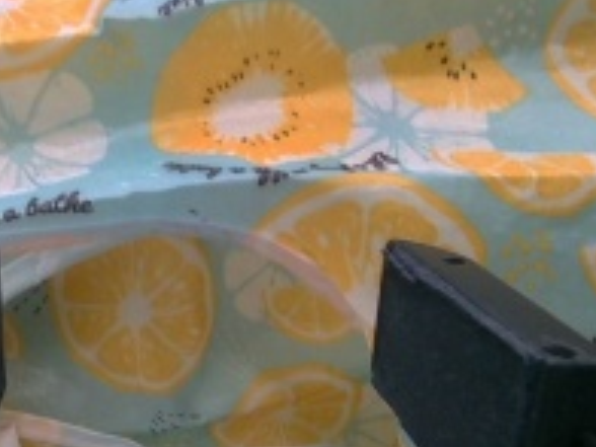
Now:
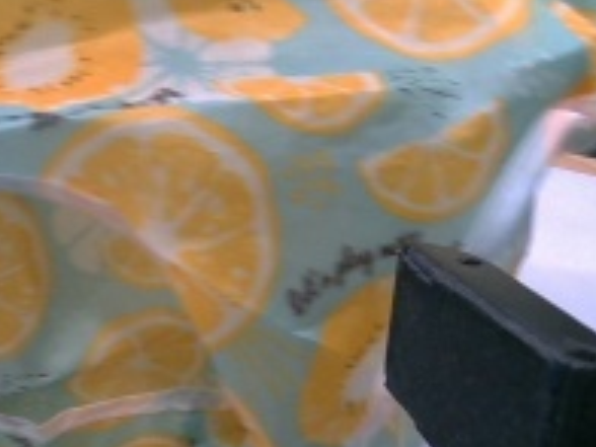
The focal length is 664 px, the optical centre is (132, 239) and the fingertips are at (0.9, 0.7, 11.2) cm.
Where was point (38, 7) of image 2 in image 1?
[254, 60]
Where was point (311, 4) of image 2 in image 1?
[533, 77]
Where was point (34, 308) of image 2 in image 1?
[197, 349]
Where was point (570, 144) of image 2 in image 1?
out of view
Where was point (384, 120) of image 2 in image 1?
out of view
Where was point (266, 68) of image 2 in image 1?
[481, 140]
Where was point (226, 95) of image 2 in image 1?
[446, 167]
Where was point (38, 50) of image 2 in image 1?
[250, 101]
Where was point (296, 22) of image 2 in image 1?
[515, 95]
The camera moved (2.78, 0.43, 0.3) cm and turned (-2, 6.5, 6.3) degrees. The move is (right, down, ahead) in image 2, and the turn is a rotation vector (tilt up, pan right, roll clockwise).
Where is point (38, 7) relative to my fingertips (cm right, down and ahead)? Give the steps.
Same point in image 1: (254, 60)
Lens distortion: small
Without the rotation = (254, 60) rotated by (2, -6.5, -6.3) degrees = (157, 29)
Parallax in x = 157 − 38 = 119 px
Pixels from centre = 157 − 132 = 25 px
Depth = (focal length × move right − pixels from centre × move ahead) ÷ parallax = (664 × 2.78 − 25 × 0.3) ÷ 119 = (1845.92 − 7.5) ÷ 119 = 1838.42 ÷ 119 = 15.4 cm
Right of the camera = (x − centre x) × depth ÷ focal length = (38 − 132) × 15.4 ÷ 664 = -2.2 cm
Down from the camera = (y − centre y) × depth ÷ focal length = (7 − 239) × 15.4 ÷ 664 = -5.4 cm
From the fingertips = (right, down, depth) − fingertips = (-2.2, -5.4, 15.4) − (0.9, 0.7, 11.2) = (-3.1, -6.1, 4.2) cm
Would closing now pinch that exact spot? no
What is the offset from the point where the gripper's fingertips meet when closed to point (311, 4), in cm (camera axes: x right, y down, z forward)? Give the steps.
Same point in image 1: (533, 77)
Lens distortion: small
Without the rotation = (533, 77) rotated by (2, -6.5, -6.3) degrees = (420, 25)
Parallax in x = 420 − 311 = 109 px
Pixels from centre = 420 − 132 = 288 px
Depth = (focal length × move right − pixels from centre × move ahead) ÷ parallax = (664 × 2.78 − 288 × 0.3) ÷ 109 = (1845.92 − 86.4) ÷ 109 = 1759.52 ÷ 109 = 16.1 cm
Right of the camera = (x − centre x) × depth ÷ focal length = (311 − 132) × 16.1 ÷ 664 = 4.3 cm
Down from the camera = (y − centre y) × depth ÷ focal length = (4 − 239) × 16.1 ÷ 664 = -5.7 cm
From the fingertips = (right, down, depth) − fingertips = (4.3, -5.7, 16.1) − (0.9, 0.7, 11.2) = (3.4, -6.4, 4.9) cm
Would closing now pinch that exact spot? no
